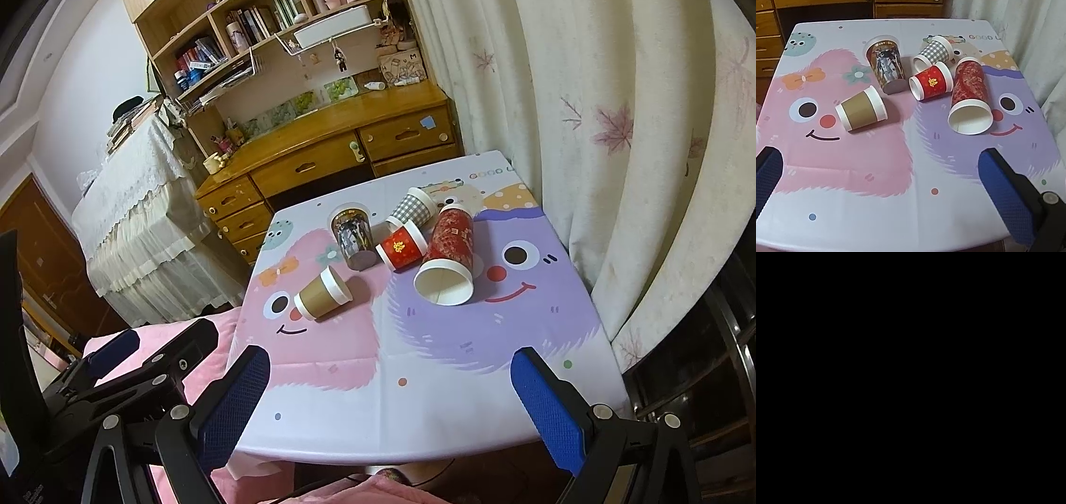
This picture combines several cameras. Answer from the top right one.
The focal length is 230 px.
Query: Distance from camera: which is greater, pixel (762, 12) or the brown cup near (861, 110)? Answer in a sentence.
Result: Checking pixel (762, 12) against the brown cup near (861, 110), the farther from the camera turns out to be pixel (762, 12).
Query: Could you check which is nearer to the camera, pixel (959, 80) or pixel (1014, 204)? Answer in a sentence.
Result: Pixel (959, 80) and pixel (1014, 204) differ in depth, and the closer of them is pixel (1014, 204).
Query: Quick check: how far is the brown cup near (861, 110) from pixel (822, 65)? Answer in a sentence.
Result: The straight-line distance between the brown cup near (861, 110) and pixel (822, 65) is 24 centimeters.
